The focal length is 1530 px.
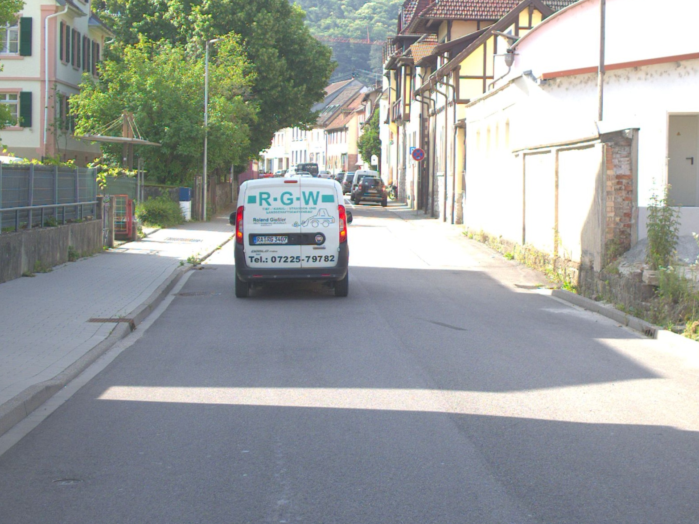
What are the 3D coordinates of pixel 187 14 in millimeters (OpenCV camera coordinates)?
(-7175, -10911, 67842)

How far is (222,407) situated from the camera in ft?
40.3

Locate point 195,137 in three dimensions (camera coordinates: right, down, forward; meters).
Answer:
(-5.44, -4.38, 53.94)

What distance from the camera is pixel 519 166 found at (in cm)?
3673

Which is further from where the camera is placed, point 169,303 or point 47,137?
point 47,137

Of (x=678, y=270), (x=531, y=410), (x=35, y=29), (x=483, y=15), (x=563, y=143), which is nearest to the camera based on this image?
(x=531, y=410)

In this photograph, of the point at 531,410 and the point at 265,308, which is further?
the point at 265,308

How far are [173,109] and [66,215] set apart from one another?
85.1 feet

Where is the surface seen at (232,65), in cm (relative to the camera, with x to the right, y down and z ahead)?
(-503, -835, 6540)

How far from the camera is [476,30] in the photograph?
6079 centimetres

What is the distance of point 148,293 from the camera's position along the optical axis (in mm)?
22965

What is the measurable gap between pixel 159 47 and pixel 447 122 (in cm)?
1357

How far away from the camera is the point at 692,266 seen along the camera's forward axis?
74.4 feet

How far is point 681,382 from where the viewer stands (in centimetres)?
1448

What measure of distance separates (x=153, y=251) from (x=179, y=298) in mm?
11013

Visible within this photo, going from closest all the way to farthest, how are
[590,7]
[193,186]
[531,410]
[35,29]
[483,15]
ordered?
[531,410]
[590,7]
[193,186]
[483,15]
[35,29]

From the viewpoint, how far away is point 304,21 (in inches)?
2830

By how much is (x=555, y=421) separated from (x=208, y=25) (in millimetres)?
57573

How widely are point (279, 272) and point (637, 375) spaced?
28.7ft

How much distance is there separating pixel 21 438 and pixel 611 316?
12613 millimetres

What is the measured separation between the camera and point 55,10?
66985mm

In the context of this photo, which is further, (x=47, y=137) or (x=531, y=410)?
(x=47, y=137)

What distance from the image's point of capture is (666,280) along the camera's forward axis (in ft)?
66.5
